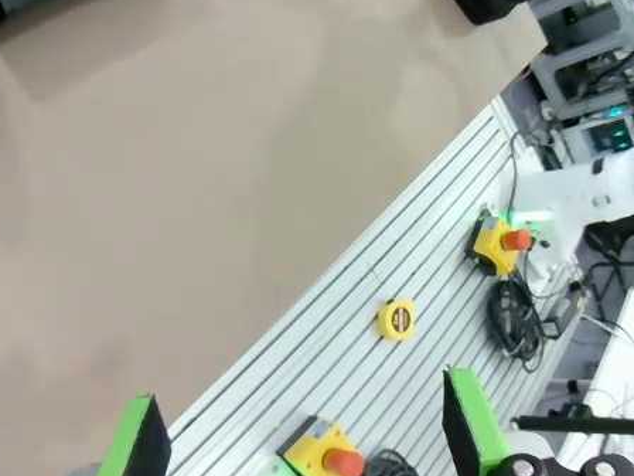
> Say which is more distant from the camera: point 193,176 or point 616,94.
Point 616,94
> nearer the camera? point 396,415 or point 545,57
Point 396,415
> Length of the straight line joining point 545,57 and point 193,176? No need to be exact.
253 centimeters
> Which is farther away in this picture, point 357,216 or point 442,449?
Point 442,449
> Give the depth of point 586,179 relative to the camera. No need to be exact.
84 centimeters
